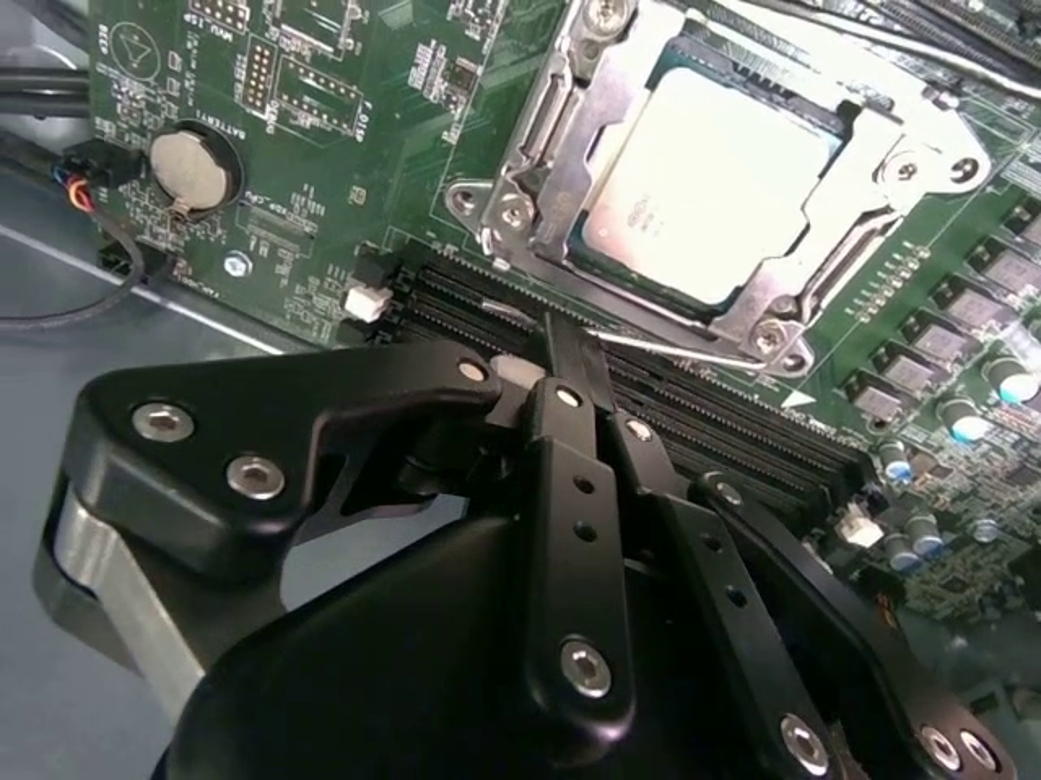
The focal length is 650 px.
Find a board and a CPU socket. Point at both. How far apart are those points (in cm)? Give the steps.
Board: at (352, 106), depth ≈ 15.1 cm
CPU socket: at (713, 158), depth ≈ 13.6 cm
Difference in the image plane ≈ 8.2 cm
Depth difference = 15.1 − 13.6 = 1.5 cm
Straight-line distance = √(difference in the image plane² + depth difference²) = √(8.2² + 1.5²) = 8.3 cm
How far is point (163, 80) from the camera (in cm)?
15.5
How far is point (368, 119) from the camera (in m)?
0.152
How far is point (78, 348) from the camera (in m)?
0.162
